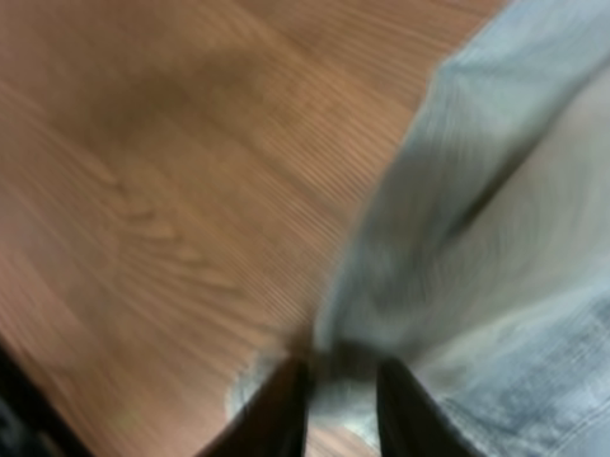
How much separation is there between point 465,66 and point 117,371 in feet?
1.126

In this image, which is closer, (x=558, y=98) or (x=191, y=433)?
(x=558, y=98)

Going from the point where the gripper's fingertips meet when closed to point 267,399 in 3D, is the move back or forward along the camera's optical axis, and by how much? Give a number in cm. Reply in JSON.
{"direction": "back", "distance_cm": 2.3}

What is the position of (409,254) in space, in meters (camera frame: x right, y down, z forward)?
(0.065, 0.016, 0.249)

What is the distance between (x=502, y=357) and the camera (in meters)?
0.226

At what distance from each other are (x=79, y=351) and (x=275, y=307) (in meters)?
0.190

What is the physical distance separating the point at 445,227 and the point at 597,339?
10.1 centimetres

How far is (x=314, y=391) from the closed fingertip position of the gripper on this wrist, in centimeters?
19.3

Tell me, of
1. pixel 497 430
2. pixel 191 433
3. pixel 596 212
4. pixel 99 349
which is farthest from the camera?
pixel 99 349

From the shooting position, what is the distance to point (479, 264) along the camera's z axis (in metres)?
0.233

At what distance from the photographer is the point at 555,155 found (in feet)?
0.711

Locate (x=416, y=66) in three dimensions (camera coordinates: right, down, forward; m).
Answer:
(0.068, -0.099, 0.247)

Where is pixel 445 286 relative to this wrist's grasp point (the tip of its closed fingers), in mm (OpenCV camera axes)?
(76, 0, 146)

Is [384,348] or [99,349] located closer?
[384,348]

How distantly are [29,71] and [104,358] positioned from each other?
0.255m

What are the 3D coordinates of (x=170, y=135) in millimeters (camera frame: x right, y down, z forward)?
(-100, -70, 319)

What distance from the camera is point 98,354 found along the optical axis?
355mm

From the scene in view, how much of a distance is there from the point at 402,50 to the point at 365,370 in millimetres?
202

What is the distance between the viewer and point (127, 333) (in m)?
0.342

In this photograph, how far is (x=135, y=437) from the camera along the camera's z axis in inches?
13.49

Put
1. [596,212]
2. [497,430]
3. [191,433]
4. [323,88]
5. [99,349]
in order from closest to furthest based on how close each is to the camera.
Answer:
[596,212] < [497,430] < [323,88] < [191,433] < [99,349]

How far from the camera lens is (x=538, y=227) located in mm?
220

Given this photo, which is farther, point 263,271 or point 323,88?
point 263,271

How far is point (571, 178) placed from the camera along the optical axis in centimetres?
21.4

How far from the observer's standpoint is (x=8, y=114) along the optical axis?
1.270ft

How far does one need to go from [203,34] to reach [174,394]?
0.889 feet

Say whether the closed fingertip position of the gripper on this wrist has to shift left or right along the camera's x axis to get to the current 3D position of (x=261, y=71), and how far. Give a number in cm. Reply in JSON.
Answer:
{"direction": "left", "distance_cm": 3.8}
